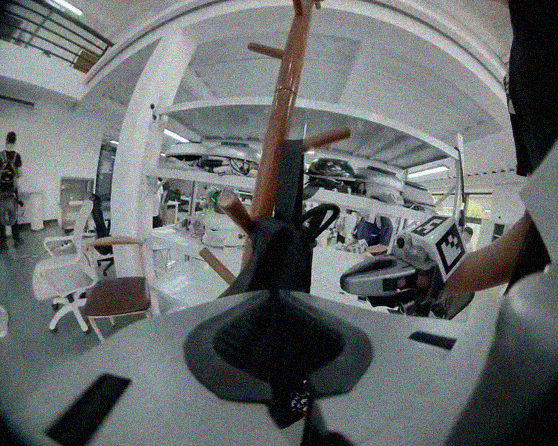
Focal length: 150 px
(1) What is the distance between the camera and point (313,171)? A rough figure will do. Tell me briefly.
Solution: Estimated at 33 in.
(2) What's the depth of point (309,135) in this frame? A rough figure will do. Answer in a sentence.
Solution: The depth is 39 in.
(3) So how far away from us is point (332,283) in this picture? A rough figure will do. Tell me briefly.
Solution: Approximately 31 in.
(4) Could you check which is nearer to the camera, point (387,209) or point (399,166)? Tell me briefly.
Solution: Going with point (387,209).
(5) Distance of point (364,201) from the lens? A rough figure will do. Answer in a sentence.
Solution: The depth is 24 in.
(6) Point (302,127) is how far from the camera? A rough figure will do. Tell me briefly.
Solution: 35 in.
